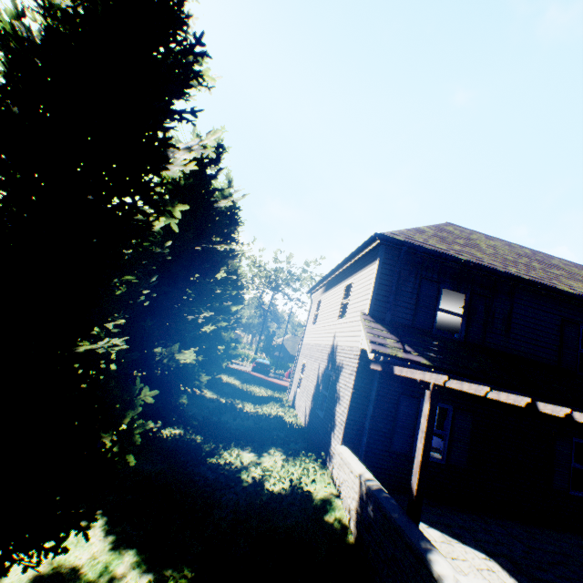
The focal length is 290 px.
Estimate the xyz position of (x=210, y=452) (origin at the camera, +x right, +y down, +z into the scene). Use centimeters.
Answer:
(-249, 497, 901)

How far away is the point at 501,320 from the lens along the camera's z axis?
920cm

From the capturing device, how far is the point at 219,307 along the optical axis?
16.2m

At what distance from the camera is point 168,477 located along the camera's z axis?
24.7 feet

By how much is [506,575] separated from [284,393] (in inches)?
571

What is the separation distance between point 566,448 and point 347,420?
685 cm

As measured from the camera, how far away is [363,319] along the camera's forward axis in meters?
8.34

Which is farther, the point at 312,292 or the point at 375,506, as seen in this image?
the point at 312,292

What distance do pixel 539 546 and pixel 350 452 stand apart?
483 centimetres

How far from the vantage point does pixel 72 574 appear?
4.53 metres

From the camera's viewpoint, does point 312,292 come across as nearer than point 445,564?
No

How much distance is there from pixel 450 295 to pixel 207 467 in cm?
1083

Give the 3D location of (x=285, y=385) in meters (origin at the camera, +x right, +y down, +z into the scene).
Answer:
(-0.45, 7.21, 22.28)

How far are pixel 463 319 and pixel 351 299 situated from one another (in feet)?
11.7

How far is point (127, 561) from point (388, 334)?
707 centimetres

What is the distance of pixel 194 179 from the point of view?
10383mm

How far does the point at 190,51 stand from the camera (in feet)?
16.1

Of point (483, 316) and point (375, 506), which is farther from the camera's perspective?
point (483, 316)

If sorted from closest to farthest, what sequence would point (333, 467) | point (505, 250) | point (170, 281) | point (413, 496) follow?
1. point (413, 496)
2. point (333, 467)
3. point (170, 281)
4. point (505, 250)

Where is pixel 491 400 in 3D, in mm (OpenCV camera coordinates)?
(3700, 2015, 5395)

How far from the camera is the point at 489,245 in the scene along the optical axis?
12.9 m

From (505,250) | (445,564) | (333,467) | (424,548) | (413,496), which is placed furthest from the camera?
(505,250)

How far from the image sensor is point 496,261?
401 inches
